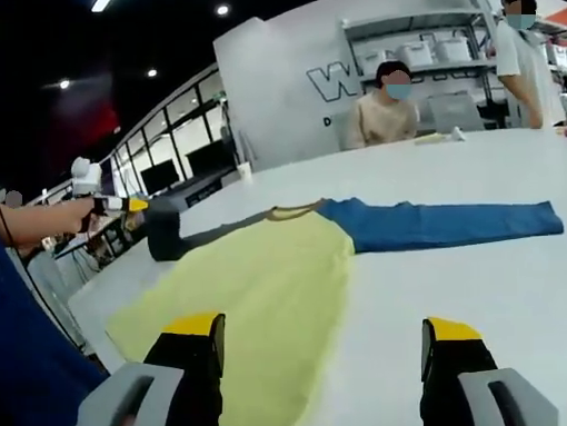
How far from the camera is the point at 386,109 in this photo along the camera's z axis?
1313 millimetres

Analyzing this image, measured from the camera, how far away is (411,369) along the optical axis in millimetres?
122

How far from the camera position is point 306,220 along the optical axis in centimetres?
44.4

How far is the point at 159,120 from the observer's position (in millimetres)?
4189

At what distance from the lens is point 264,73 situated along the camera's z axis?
2.58m

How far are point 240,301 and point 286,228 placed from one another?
19.6 centimetres

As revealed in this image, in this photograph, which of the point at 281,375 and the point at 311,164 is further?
the point at 311,164

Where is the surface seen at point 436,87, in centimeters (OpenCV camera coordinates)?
(166.1, -143.0, 194.8)

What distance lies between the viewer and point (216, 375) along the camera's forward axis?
79 mm

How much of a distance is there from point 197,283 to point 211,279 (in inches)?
1.08

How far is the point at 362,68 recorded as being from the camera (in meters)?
1.81

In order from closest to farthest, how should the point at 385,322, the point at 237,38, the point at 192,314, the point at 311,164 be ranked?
1. the point at 385,322
2. the point at 192,314
3. the point at 311,164
4. the point at 237,38

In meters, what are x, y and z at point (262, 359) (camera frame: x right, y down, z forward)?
(-0.022, 0.130, 0.180)

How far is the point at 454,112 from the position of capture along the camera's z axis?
1.30 m

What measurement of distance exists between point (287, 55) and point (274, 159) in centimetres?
137.2

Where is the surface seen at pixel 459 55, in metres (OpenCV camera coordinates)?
(1.527, -1.453, 1.307)

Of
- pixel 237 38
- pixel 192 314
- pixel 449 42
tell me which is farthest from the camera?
pixel 237 38

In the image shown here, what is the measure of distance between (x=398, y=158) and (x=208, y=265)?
25.52 inches

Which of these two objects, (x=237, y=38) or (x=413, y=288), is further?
(x=237, y=38)

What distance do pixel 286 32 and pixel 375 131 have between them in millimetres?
2065

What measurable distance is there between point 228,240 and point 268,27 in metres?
3.10

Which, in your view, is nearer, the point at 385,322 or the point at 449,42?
the point at 385,322

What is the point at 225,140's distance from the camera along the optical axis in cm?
282.1
